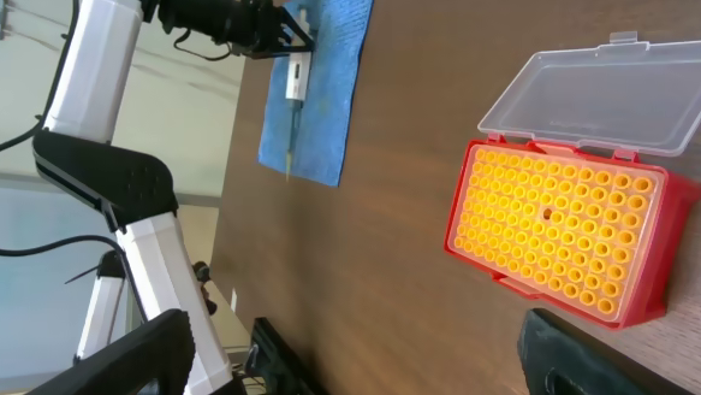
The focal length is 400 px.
**In three-dimensional space, how far apart are the pipette at (293, 81) and the tip box at (560, 234)?**
49.5 cm

**20 cm: is the surface at (456, 137) farther than that from the camera?**
Yes

**Using depth, how far is the cloth at (332, 82) from the surface at (111, 78)?**
That's roughly 27.2 cm.

**Compute the depth of the tip box at (560, 234) in camera coordinates.**
Roughly 22.2 cm.

**How far into the scene is the cloth at (332, 82), counting from the camera?**
55.9 cm from the camera.

**In terms of depth, which comes first from the camera: the surface at (387, 33) or the pipette at (293, 81)?**
Going with the surface at (387, 33).

**Which is nearest the camera out of the surface at (16, 286) and the surface at (667, 227)?**
The surface at (667, 227) sits closer.

**Now find how far the surface at (456, 137) is from the surface at (16, 286).**
I'd say 137.9 cm.

